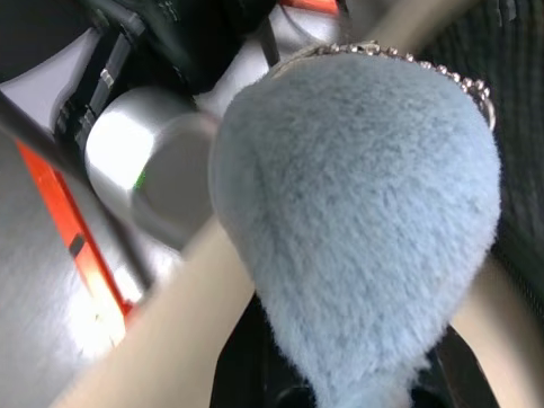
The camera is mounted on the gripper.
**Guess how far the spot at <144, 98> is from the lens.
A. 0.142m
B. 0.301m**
B

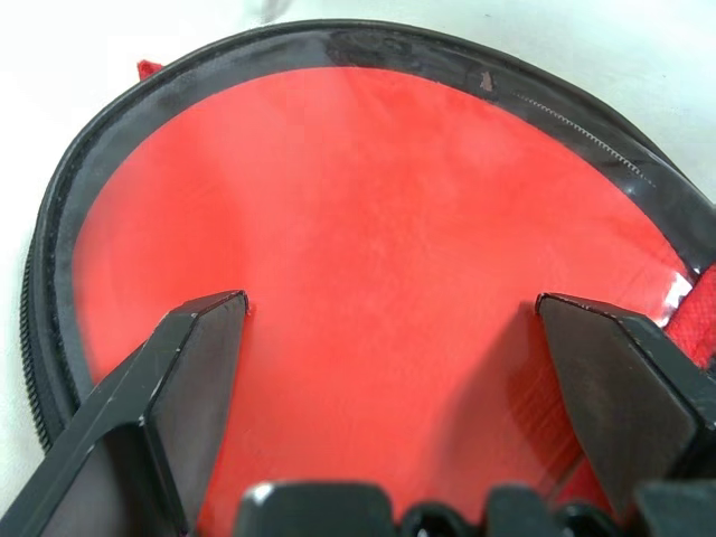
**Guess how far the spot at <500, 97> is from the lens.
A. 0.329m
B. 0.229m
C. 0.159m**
C

